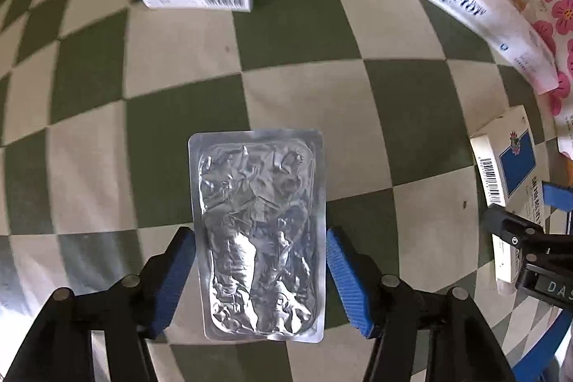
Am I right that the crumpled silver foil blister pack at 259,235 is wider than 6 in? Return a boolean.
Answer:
false
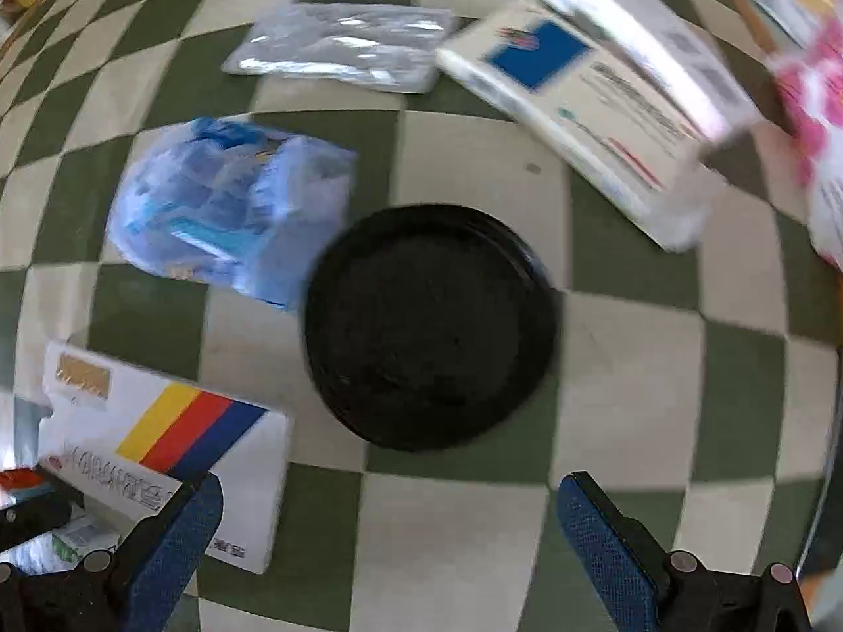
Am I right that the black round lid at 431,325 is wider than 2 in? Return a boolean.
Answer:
true
